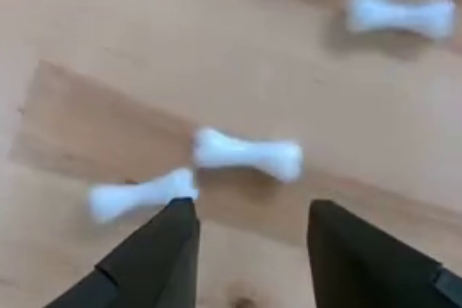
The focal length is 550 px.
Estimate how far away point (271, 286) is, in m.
0.129
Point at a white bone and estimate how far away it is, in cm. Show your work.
Location: (276, 156)
Edges: (195, 147), (302, 163)
Apparent span = sqrt((302 - 195)^2 + (163 - 147)^2) = 108 px
Real span: about 2.5 cm
Distance = focal length * real span / apparent span = 550 * 2.5 / 108 = 12.7 cm
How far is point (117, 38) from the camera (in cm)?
12.5
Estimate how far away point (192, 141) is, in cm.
12.7
